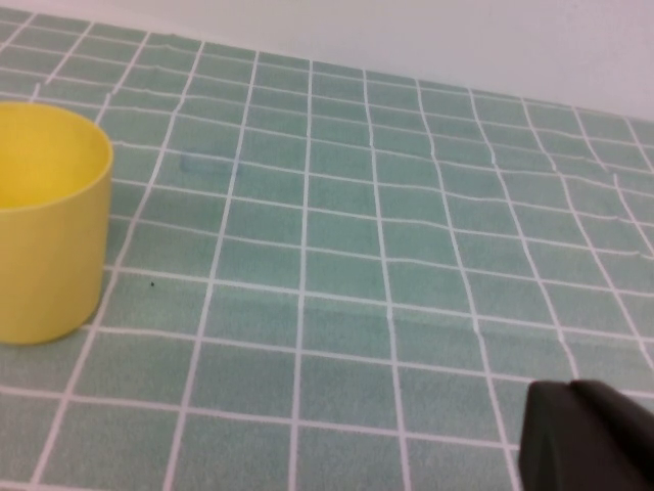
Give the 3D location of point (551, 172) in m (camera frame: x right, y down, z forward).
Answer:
(0.180, -0.064, 0.483)

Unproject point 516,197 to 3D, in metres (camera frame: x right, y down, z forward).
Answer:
(0.142, -0.041, 0.448)

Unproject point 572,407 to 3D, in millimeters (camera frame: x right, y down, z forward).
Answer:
(40, 25, 100)

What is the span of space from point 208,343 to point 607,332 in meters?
0.226

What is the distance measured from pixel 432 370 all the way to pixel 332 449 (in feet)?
0.237

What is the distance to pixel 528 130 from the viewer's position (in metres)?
0.530

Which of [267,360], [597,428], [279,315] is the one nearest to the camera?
[597,428]

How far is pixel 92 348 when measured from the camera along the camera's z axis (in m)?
0.285

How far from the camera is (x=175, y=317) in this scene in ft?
1.008

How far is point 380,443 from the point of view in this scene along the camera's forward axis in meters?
0.276

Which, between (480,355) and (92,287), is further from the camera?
(480,355)

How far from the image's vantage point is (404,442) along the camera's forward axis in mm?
279

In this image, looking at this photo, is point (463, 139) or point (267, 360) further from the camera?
point (463, 139)

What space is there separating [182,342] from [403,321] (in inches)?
4.62

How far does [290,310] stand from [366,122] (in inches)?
8.80

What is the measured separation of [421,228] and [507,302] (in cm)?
7.3

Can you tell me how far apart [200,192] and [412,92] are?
25.0 cm

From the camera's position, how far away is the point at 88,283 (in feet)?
0.903

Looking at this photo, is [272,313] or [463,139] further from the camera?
[463,139]

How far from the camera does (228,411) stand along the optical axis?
0.273 metres

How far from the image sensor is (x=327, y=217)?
1.287 feet

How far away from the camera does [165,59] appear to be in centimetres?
51.6

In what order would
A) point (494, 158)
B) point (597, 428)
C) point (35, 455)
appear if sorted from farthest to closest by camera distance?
point (494, 158)
point (35, 455)
point (597, 428)
